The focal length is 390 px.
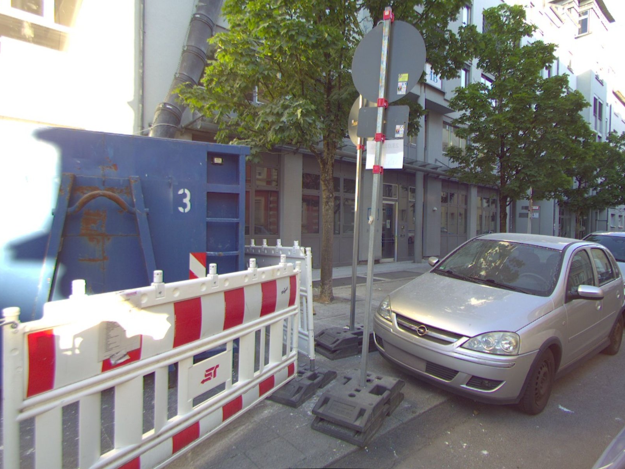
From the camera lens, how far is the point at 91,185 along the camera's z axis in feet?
10.4

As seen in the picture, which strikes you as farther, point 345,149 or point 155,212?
point 345,149

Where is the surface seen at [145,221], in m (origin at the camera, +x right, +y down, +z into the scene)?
(-1.34, -0.10, 3.20)

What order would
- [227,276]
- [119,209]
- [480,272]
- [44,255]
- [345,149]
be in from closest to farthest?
[44,255]
[119,209]
[227,276]
[480,272]
[345,149]

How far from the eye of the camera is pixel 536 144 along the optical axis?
10.9 metres

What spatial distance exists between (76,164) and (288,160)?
332 inches

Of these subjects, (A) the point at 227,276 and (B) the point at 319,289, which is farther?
(B) the point at 319,289

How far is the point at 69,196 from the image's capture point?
3.02 meters

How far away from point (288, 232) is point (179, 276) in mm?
7989

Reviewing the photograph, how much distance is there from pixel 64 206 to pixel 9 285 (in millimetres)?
690

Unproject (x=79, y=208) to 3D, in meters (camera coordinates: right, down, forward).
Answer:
(-1.75, -0.19, 3.00)

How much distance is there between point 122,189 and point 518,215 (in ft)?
87.2

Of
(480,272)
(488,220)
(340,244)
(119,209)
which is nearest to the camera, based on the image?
(119,209)

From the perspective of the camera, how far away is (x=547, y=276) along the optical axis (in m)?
3.74

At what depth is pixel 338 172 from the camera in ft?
42.3

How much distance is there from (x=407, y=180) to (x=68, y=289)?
45.2ft

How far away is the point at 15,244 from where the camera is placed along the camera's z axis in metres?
2.97

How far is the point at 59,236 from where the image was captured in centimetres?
294

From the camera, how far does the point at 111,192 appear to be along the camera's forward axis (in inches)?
118

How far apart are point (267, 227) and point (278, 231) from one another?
445 mm

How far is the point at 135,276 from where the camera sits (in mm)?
3355

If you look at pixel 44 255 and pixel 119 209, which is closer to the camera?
pixel 44 255

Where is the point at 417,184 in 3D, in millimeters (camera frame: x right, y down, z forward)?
(4041, -1828, 14615)
